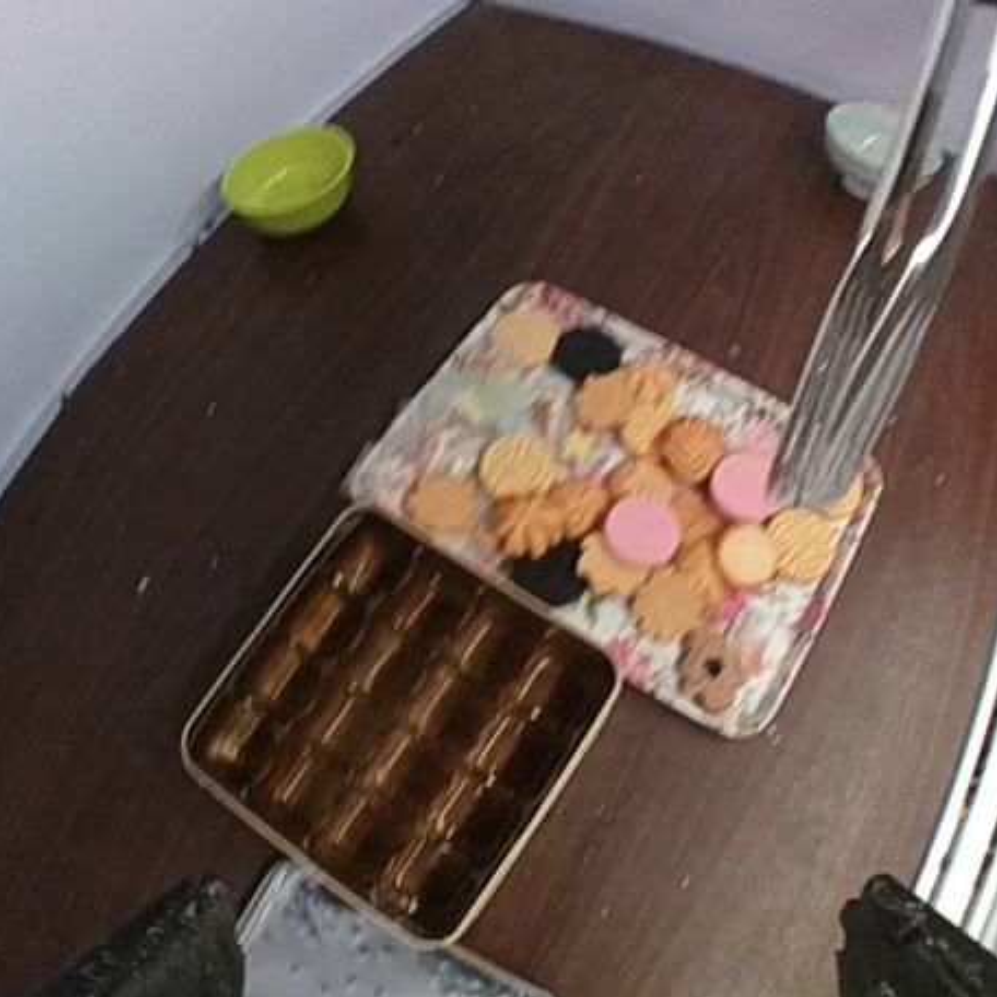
> How far is the foil tray at column 335, row 982 from the fingertips, broken down into sideways, up-down and forward-back in centimetres?
left 11.5, then down 28.7, then forward 16.1
> How far is the fingertip position from the gold tin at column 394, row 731 in centimetres? Leave out the unit.
30.8
> Which direction and how far sideways to align the fingertips with the floral tray at column 482, row 394 in centimetres?
left 3.9
> Suppose you drive the end effector forward by 60 cm. Would you still come up short of the floral tray at column 482, row 394? Reply YES or NO.
NO
